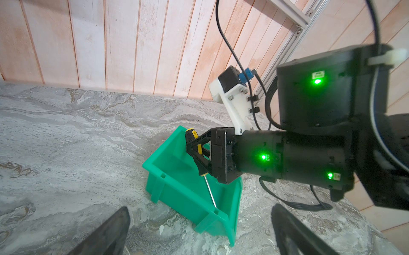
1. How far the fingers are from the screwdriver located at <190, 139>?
166 millimeters
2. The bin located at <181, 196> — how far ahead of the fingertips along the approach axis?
92 millimeters
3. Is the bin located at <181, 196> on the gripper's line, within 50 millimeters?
no
